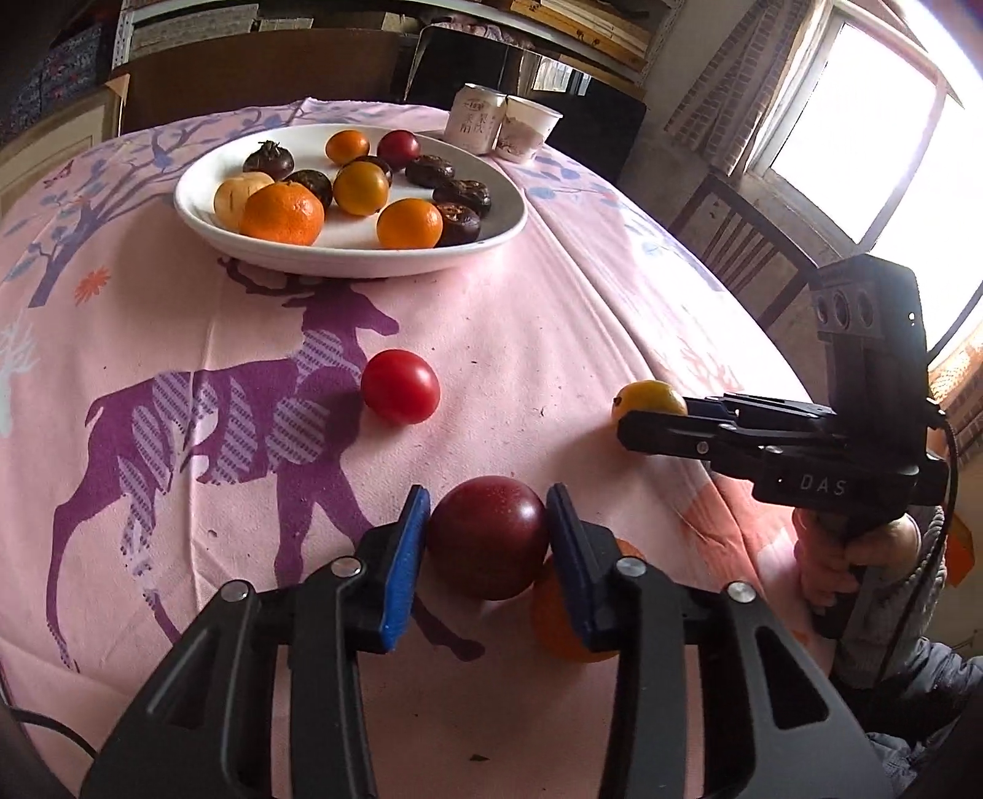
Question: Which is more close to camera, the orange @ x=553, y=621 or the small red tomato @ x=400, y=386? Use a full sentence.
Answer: Of the orange @ x=553, y=621 and the small red tomato @ x=400, y=386, the shallower in depth is the orange.

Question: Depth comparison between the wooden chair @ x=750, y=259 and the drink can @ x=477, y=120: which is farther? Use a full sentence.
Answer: Comparing the drink can @ x=477, y=120 and the wooden chair @ x=750, y=259, the more distant object is the wooden chair.

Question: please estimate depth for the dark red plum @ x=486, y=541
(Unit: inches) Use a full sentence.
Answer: The camera sees the dark red plum @ x=486, y=541 at a depth of 3.9 inches.

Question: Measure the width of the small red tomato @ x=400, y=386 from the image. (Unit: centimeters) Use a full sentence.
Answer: The real width of the small red tomato @ x=400, y=386 is roughly 3.2 centimeters.

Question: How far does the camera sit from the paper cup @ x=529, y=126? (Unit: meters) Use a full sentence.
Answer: The distance between the lens and the paper cup @ x=529, y=126 is 0.368 meters.

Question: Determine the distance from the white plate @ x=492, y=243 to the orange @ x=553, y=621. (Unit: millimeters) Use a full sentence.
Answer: Taking depth into account, the white plate @ x=492, y=243 and the orange @ x=553, y=621 are 179 millimeters apart.

